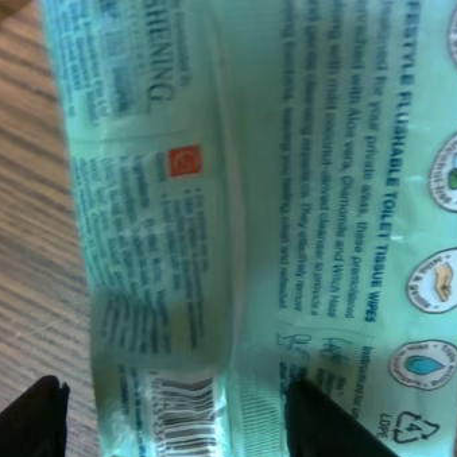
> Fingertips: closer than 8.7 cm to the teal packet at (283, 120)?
Yes.
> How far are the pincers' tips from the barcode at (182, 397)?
Around 0.7 cm to the barcode at (182, 397).
